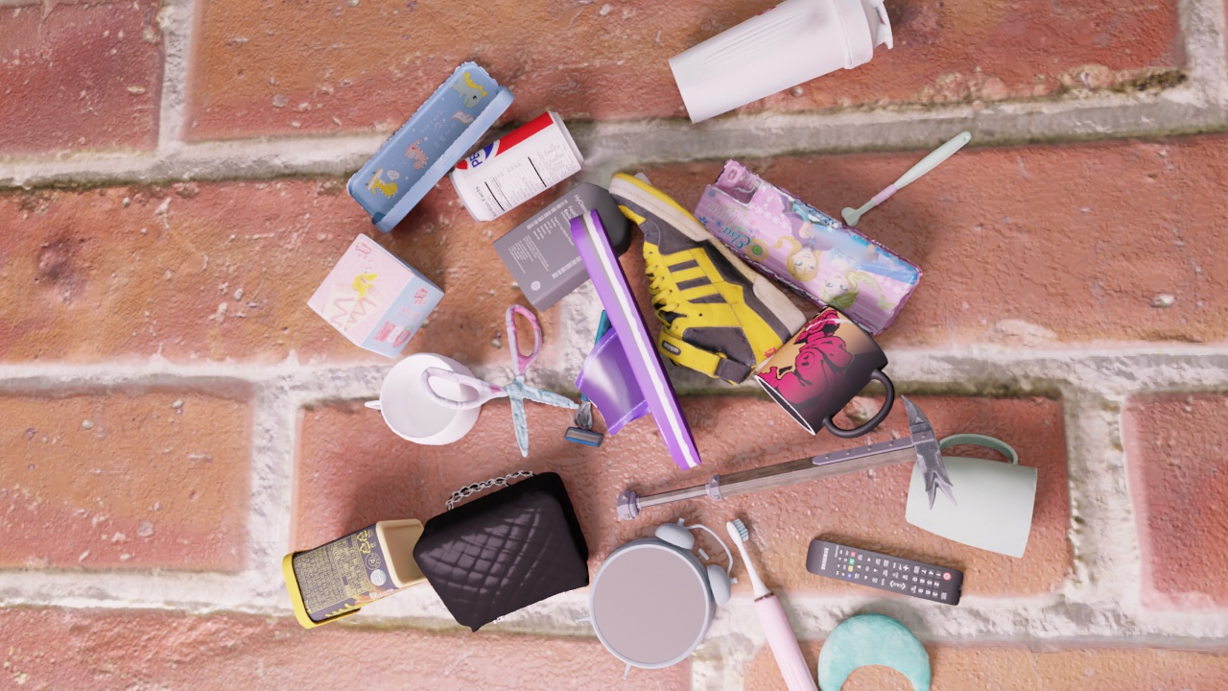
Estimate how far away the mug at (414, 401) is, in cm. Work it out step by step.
Edges: (367, 407), (479, 408)
Actual span across the line of sight: about 11.7 cm
Span in pixels = sqrt((479 - 367)^2 + (408 - 407)^2) = 112 px
Focal length: about 880 px
Distance from the camera = focal length * actual span / span in pixels = 880 * 11.7 / 112 = 91.9 cm
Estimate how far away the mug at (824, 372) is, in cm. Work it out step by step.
Edges: (792, 335), (876, 425)
Actual span across the line of sight: about 11.8 cm
Span in pixels = sqrt((876 - 792)^2 + (425 - 335)^2) = 123 px
Distance from the camera = focal length * actual span / span in pixels = 880 * 11.8 / 123 = 84.4 cm
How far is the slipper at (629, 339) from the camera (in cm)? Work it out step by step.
Edges: (580, 216), (692, 468)
Actual span across the line of sight: about 27.1 cm
Span in pixels = sqrt((692 - 580)^2 + (468 - 216)^2) = 276 px
Distance from the camera = focal length * actual span / span in pixels = 880 * 27.1 / 276 = 86.4 cm
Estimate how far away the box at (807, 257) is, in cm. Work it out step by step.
Edges: (704, 189), (904, 305)
Actual span across the line of sight: about 23.1 cm
Span in pixels = sqrt((904 - 704)^2 + (305 - 189)^2) = 231 px
Distance from the camera = focal length * actual span / span in pixels = 880 * 23.1 / 231 = 88.0 cm
